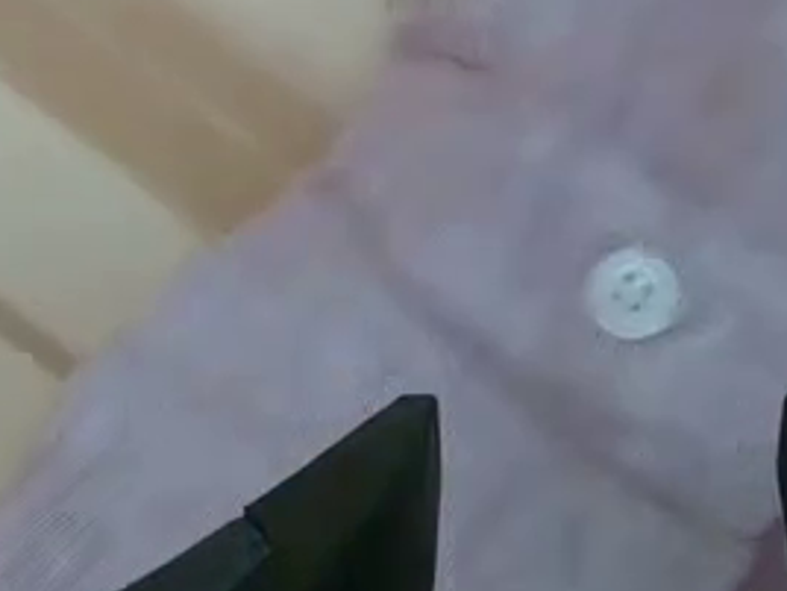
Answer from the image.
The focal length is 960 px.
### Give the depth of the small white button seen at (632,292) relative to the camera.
Seen from the camera, the small white button seen at (632,292) lies at a depth of 20.8 cm.

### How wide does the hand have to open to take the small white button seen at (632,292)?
The span of the small white button seen at (632,292) from edge to edge is 2.2 cm.

